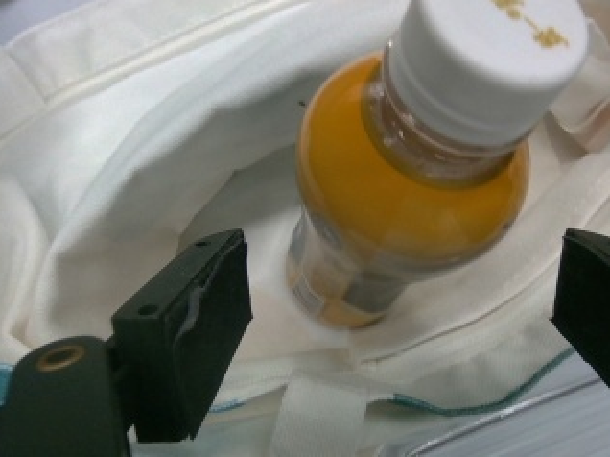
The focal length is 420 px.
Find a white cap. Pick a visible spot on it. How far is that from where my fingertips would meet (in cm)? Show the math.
Where the fingertips would meet: pixel (398, 254), depth ≈ 11.4 cm
White cap: pixel (488, 52), depth ≈ 6.2 cm
Forward = object depth − fingertip depth = 6.2 − 11.4 = -5.2 cm
Right of the fingertips ≈ 0.9 cm
Down from the fingertips ≈ -3.3 cm
Straight-line distance = √(forward² + right² + down²) = √((-5.2)² + 0.9² + (-3.3)²) = 6.2 cm
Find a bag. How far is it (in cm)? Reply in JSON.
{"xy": [117, 87], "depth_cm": 19.7}
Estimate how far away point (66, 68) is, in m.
0.183
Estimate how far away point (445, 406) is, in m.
0.128
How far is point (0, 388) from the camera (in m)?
0.105
